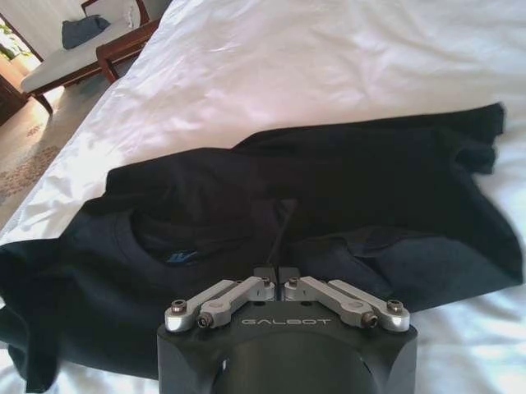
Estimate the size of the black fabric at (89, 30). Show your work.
True span ≈ 44.3 cm
Opposite edges: (61, 36), (106, 27)
Span in pixels = √((106 − 61)² + (36 − 27)²) = 46 px
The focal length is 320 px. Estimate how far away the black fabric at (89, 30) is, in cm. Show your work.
Depth = focal length × true span ÷ span in pixels = 320 × 44.3 ÷ 46 = 308.2 cm
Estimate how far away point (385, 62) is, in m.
0.455
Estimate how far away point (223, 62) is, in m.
0.671
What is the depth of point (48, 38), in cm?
351.4
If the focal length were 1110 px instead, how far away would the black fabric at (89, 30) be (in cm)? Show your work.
Depth = focal length × true span ÷ span in pixels = 1110 × 44.3 ÷ 46 = 1069.0 cm
